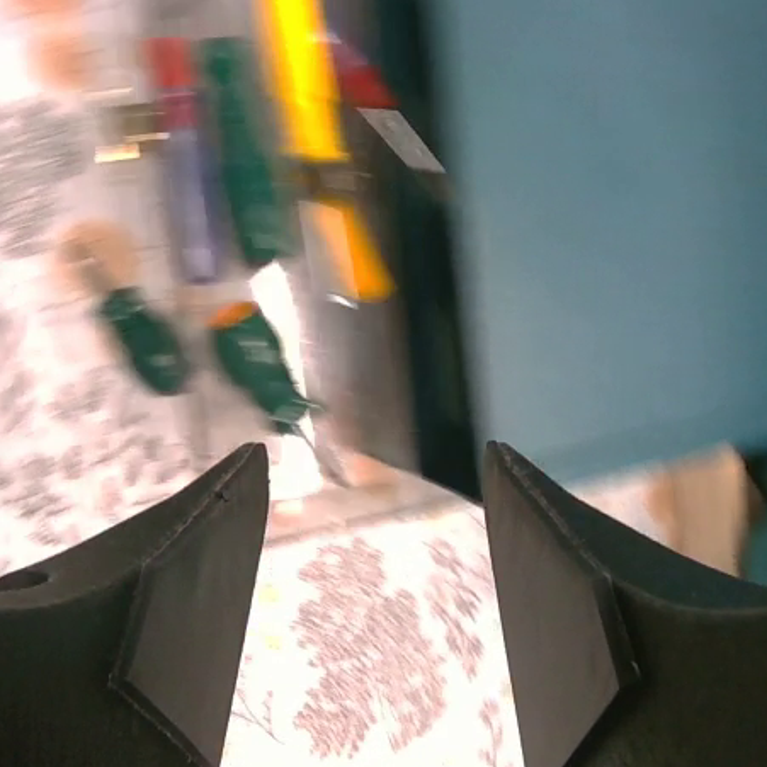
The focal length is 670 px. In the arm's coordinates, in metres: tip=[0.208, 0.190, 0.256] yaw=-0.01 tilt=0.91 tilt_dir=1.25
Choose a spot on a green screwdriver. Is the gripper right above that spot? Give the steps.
Green screwdriver: pixel (148, 339)
Spot straight below the gripper: (256, 408)
Offset right in the image ≈ -0.041 m
Offset up in the image ≈ 0.031 m
Image right, in the arm's axes = (cos(yaw), sin(yaw)) = (cos(-0.01), sin(-0.01)) = (1.000, -0.010)
Image up, in the arm's axes = (-sin(yaw), cos(yaw)) = (0.010, 1.000)
Move = offset right × image right + offset up × image up = -0.041 × (1.000, -0.010) + 0.031 × (0.010, 1.000) = (-0.041, 0.031) m
Goal = tip + move = (0.208, 0.190) + (-0.041, 0.031) = (0.167, 0.221) m
Distance to move = √((-0.041)² + 0.031²) = 0.051 m
Lined up (within 0.02 m)? 0.051 ≥ 0.02, so no
